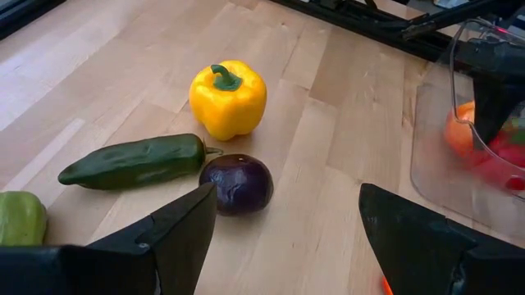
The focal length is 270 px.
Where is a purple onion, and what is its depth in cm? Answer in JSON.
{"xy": [238, 183], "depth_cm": 22.6}
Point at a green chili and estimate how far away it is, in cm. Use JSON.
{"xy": [134, 161], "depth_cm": 24.3}
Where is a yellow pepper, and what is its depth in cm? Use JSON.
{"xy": [228, 97], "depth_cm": 25.0}
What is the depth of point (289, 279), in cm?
24.4
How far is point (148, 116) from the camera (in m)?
0.309
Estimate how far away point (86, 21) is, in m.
0.373
